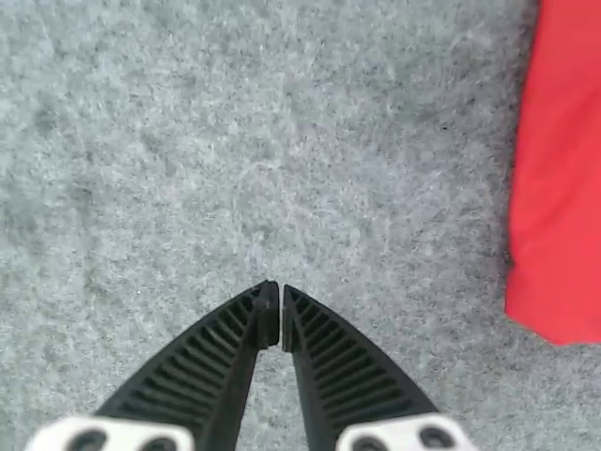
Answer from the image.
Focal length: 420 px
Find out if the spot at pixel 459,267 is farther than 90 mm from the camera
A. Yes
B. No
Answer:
A
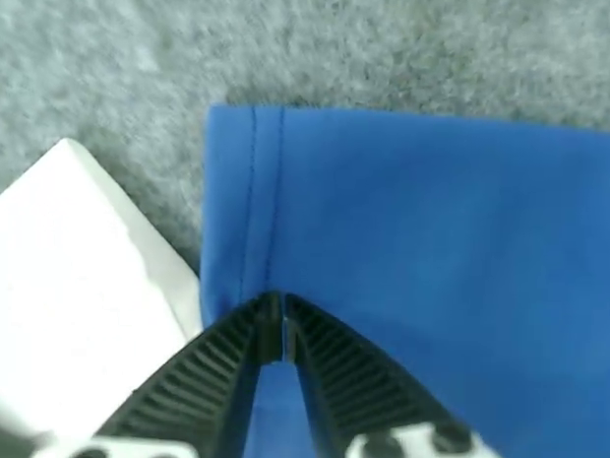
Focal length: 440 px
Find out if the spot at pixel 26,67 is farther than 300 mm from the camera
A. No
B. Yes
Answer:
A
